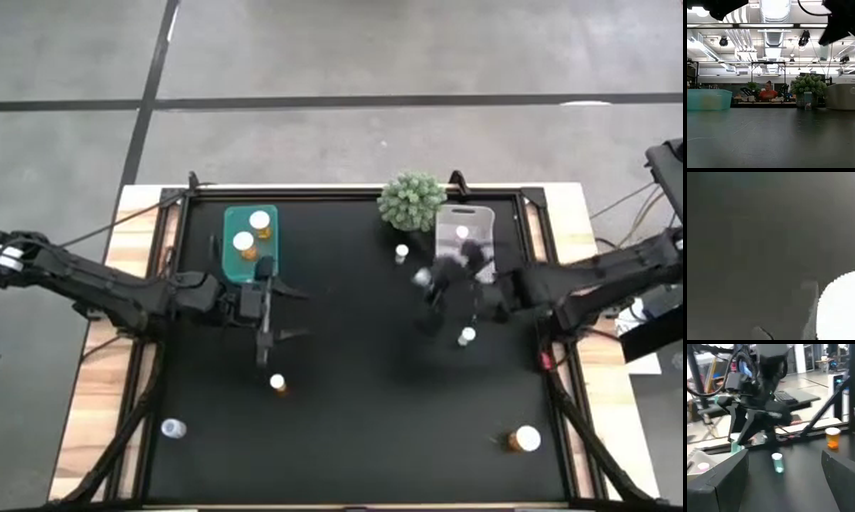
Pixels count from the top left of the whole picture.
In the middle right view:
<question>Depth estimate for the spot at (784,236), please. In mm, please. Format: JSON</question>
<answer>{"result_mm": 348}</answer>
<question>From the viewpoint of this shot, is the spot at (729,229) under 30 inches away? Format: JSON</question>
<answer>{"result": true}</answer>
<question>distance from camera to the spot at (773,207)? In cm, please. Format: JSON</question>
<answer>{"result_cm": 36.8}</answer>
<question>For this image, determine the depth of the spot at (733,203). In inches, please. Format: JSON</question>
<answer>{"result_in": 14.7}</answer>
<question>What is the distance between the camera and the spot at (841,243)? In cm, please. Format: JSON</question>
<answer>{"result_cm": 34.1}</answer>
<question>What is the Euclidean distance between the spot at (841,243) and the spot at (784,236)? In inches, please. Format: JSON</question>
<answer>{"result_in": 2.3}</answer>
